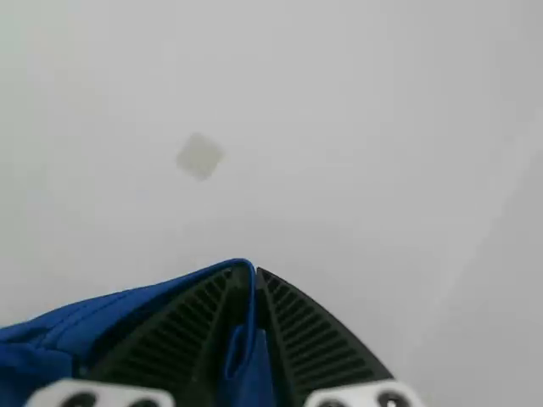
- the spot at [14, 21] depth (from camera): 0.44 m.
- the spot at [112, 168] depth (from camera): 0.49 m.
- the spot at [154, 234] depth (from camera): 0.52 m.
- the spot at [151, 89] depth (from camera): 0.48 m.
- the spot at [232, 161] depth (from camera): 0.52 m.
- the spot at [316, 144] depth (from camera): 0.55 m.
